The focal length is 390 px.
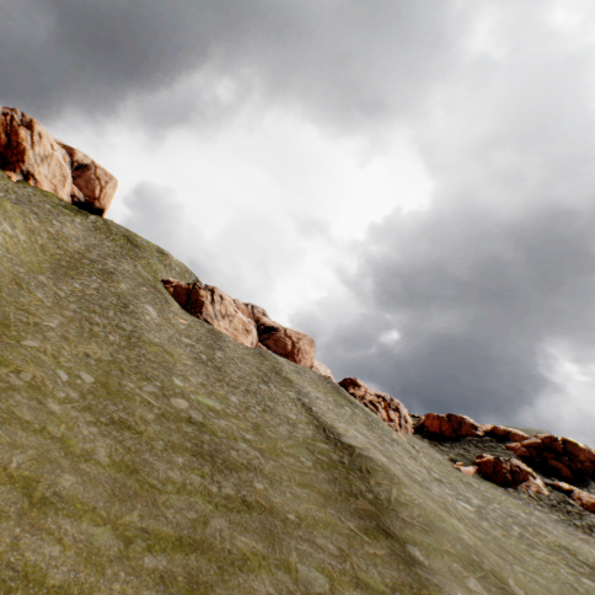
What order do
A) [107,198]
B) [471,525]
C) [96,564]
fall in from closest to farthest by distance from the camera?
1. [96,564]
2. [471,525]
3. [107,198]

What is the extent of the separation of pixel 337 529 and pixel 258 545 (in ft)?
15.5

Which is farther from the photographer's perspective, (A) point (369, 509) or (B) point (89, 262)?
(B) point (89, 262)

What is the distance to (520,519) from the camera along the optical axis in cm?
3575

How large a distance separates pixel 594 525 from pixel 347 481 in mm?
32950

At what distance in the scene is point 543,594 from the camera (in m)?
21.0

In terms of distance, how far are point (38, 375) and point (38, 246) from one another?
23498 millimetres

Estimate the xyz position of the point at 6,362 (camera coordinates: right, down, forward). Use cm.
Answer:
(-1353, 302, 1704)

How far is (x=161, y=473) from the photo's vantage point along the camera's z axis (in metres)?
16.0

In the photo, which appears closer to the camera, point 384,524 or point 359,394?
point 384,524

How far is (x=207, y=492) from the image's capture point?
16.1 metres

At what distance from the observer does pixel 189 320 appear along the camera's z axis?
47.4m

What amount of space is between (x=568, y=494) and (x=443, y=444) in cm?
1509

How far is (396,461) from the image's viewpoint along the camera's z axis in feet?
107

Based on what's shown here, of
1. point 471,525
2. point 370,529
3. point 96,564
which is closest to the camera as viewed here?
point 96,564

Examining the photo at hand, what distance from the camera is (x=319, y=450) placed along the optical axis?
26.2m

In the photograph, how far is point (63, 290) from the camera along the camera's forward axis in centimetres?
3041

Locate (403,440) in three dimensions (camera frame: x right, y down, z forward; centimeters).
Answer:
(1147, 1583, 4449)

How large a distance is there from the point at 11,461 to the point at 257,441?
13.9 metres

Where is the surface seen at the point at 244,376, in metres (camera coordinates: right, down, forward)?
(-5.08, 7.40, 36.09)

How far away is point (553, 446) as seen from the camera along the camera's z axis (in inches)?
2167

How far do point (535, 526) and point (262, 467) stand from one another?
28.3 metres
